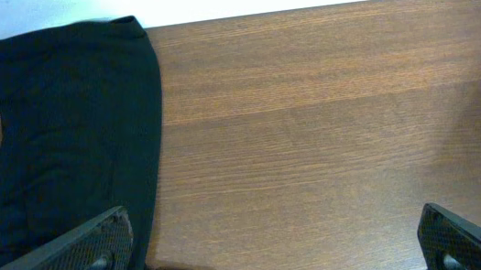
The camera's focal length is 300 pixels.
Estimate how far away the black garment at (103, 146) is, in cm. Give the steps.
Real size ~ 20.6 cm
Edge pixels: (1, 145), (159, 148)
Apparent size = sqrt((159 - 1)**2 + (148 - 145)**2) = 158 px
Distance = focal length * real size / apparent size = 300 * 20.6 / 158 = 39.1 cm
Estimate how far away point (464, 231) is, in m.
0.07
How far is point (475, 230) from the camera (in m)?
0.07
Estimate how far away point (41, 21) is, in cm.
38.9
